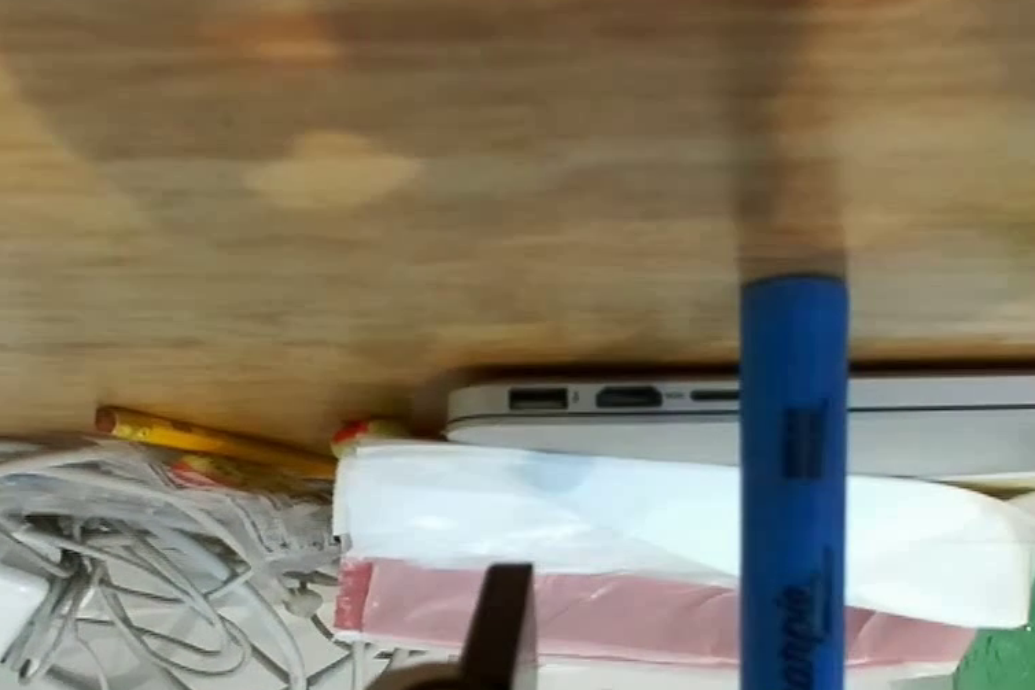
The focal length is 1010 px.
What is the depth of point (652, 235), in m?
0.142
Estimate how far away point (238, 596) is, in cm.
37.6
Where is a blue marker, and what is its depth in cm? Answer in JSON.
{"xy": [792, 305], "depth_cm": 15.9}
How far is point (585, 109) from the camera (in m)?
0.105
